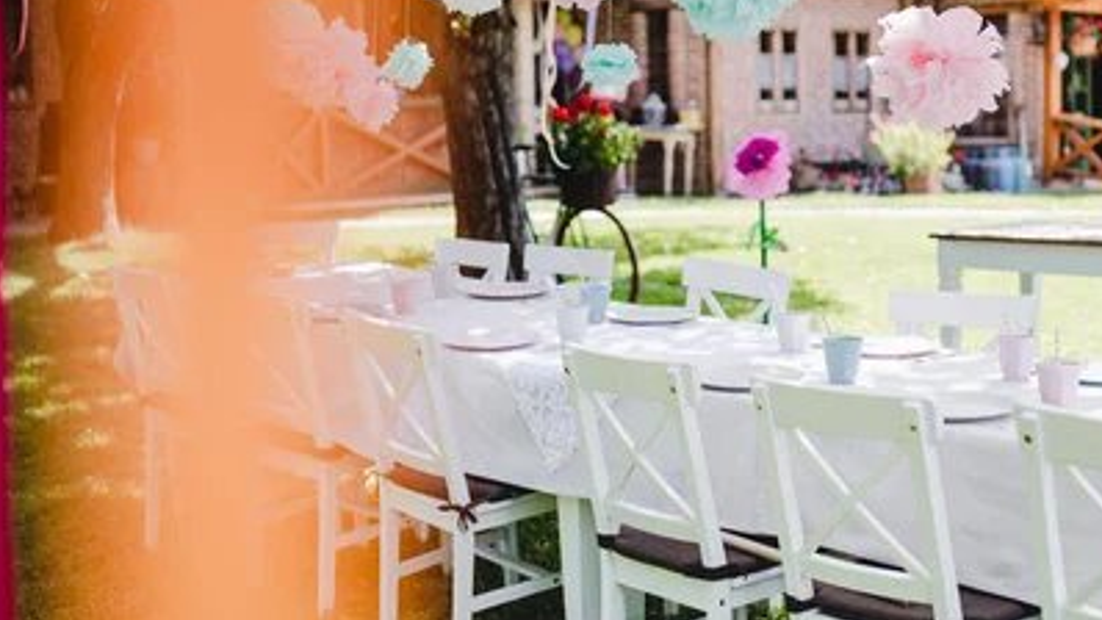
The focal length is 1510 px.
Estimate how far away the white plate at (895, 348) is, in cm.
432.8
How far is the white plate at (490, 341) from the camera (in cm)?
460.2
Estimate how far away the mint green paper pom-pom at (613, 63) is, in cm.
494.9
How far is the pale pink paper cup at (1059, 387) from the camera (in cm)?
346.7
